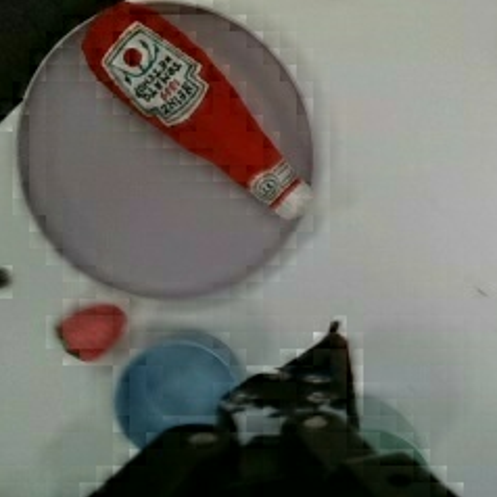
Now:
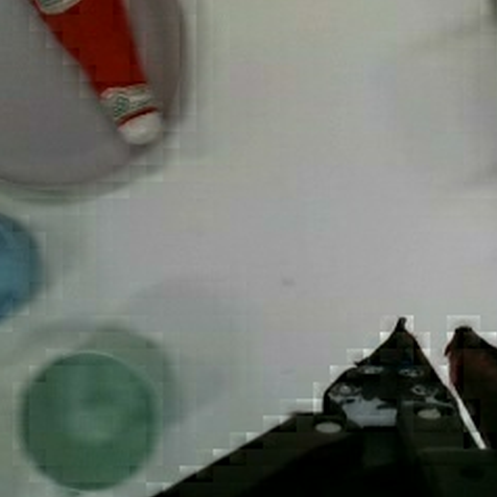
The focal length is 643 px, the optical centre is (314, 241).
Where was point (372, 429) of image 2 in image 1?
on the gripper
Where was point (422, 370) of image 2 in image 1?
on the gripper
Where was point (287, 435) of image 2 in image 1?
on the gripper
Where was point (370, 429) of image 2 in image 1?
on the gripper
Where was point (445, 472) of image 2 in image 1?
on the gripper
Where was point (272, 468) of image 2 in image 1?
on the gripper
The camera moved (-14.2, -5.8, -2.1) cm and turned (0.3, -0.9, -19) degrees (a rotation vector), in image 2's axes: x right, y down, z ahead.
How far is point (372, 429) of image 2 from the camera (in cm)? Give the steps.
In image 1: it moves with the camera, so can't triangulate
Depth ≈ 11.8 cm
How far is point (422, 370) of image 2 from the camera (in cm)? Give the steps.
In image 1: it moves with the camera, so can't triangulate
Depth ≈ 14.1 cm
